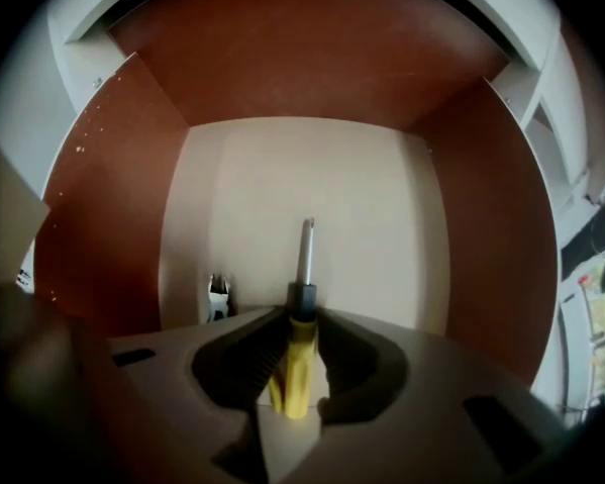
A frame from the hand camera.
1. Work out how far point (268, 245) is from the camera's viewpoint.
About 0.115 m.
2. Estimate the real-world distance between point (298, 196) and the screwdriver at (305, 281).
About 0.067 m.
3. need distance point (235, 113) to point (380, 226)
They're about 0.181 m apart.
